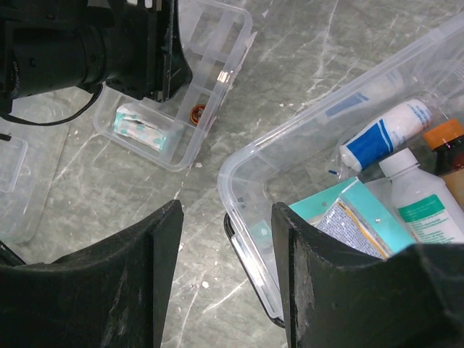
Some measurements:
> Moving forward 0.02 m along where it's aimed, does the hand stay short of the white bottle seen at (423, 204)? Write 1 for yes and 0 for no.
1
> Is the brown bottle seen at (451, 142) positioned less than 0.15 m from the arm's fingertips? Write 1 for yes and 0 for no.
0
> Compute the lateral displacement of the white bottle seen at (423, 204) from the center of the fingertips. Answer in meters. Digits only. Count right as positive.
+0.157
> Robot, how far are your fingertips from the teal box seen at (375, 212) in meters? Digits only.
0.164
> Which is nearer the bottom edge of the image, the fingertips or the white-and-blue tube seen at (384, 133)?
the fingertips
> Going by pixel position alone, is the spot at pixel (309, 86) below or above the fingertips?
above
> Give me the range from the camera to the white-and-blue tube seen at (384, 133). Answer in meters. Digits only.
0.259
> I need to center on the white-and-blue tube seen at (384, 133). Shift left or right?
right
